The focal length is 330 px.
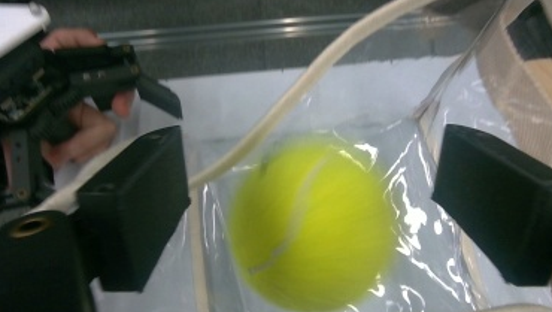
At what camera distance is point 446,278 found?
0.287 metres

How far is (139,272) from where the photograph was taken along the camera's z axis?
75mm

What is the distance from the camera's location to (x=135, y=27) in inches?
51.91

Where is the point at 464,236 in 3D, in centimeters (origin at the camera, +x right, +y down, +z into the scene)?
(17.4, 7.4, 29.2)

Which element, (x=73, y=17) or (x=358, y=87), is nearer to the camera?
(x=358, y=87)

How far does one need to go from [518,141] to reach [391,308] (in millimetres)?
179

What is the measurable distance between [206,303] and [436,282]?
20.4 cm

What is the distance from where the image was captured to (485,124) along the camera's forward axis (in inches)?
13.22

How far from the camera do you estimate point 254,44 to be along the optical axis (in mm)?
1269

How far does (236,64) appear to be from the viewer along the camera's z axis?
1.237 metres

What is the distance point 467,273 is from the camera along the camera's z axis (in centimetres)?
28.6

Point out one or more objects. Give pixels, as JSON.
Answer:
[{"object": "blurred yellow tennis ball", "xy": [312, 224]}]

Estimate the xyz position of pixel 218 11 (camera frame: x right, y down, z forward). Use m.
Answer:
(-0.235, -0.596, 1.331)

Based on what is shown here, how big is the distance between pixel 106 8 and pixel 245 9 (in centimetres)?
57.7

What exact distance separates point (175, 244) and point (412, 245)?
8.63 inches

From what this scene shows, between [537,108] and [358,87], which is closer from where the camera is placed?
[537,108]

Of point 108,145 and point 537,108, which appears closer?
point 537,108

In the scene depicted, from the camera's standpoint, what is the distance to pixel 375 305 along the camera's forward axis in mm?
283
